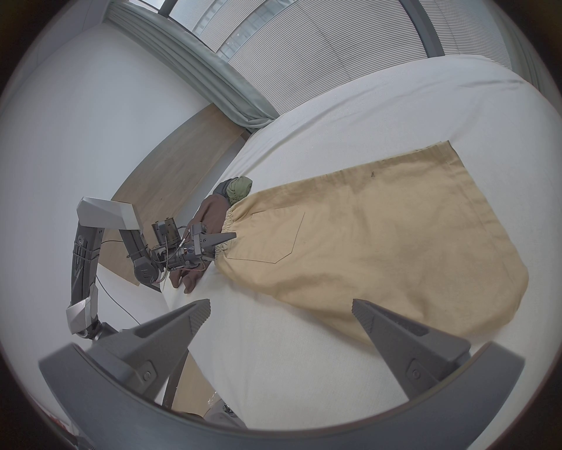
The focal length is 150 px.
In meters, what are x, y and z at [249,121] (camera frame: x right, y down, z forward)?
(-0.260, -0.869, 1.103)

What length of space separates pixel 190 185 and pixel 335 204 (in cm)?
99.2

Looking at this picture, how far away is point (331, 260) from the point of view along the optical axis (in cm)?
18.5

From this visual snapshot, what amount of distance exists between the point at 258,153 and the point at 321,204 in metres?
0.611

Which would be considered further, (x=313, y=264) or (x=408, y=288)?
(x=313, y=264)

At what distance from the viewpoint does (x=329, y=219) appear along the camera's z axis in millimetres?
230

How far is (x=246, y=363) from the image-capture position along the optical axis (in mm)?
177

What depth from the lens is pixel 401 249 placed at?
0.470 ft

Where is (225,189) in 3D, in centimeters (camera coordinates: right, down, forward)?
(-21.9, -14.2, 57.4)

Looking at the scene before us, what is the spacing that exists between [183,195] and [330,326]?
1.040 m

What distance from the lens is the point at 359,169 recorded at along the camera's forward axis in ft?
0.734

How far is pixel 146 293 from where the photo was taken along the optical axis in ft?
2.053

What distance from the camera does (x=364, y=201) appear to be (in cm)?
20.7

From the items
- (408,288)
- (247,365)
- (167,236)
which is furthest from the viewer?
(167,236)

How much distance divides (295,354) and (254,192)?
445mm

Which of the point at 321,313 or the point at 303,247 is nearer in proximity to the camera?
the point at 321,313

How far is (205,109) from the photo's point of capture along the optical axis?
97.7 cm

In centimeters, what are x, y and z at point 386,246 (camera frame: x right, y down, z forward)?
(12.7, 2.5, 15.7)

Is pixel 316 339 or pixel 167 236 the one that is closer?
pixel 316 339

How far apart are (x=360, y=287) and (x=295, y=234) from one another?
4.97 inches

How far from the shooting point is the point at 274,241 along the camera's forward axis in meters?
0.254

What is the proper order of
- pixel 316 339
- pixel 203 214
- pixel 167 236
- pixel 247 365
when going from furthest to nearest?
pixel 203 214
pixel 167 236
pixel 247 365
pixel 316 339

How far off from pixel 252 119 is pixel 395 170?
130.6 centimetres
